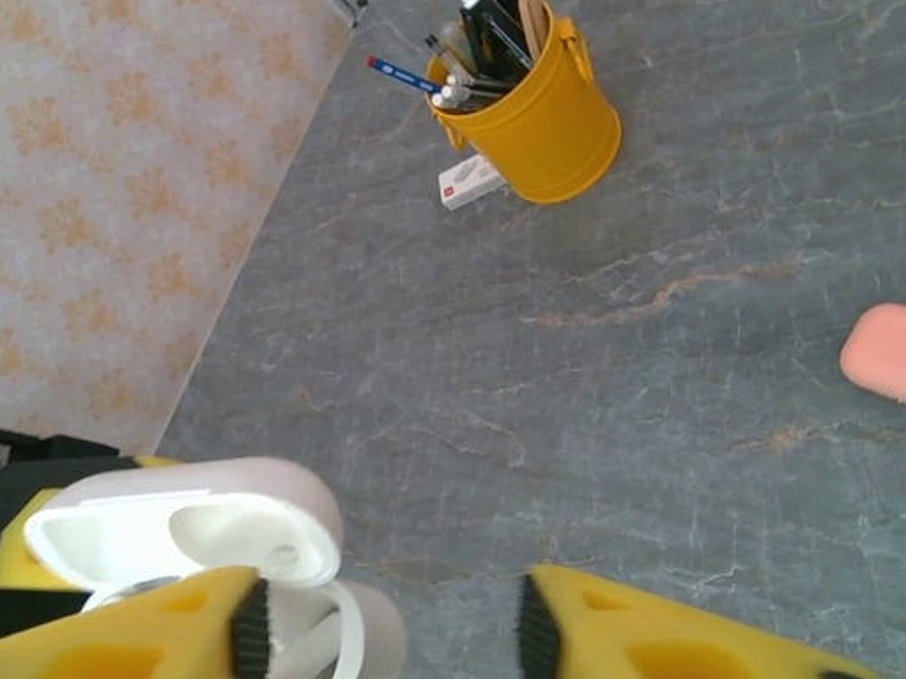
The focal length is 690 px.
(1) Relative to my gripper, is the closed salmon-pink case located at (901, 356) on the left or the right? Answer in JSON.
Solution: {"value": "right"}
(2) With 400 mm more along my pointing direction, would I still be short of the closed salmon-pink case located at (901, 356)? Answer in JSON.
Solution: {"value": false}
